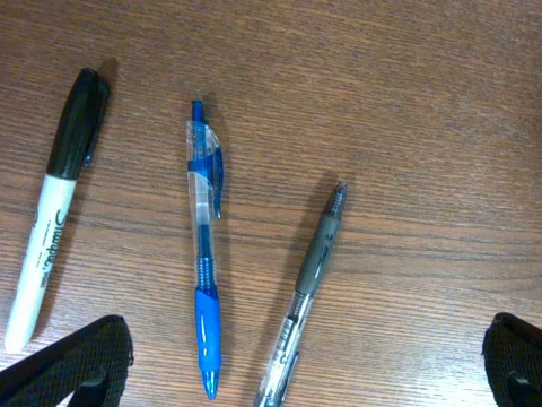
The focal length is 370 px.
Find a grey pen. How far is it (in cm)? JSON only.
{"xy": [283, 357], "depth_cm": 17.9}
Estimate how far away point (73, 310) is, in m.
0.178
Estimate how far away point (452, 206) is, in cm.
19.0
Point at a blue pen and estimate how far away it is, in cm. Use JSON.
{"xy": [206, 173], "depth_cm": 16.9}
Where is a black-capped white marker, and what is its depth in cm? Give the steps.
Location: (82, 113)
Opposite edges: (15, 352), (95, 71)
Size in pixels = sqrt((95 - 15)**2 + (352 - 71)**2) = 292 px
Real size ~ 13.5 cm
Distance = focal length * real size / size in pixels = 370 * 13.5 / 292 = 17.1 cm
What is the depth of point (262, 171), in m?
0.181
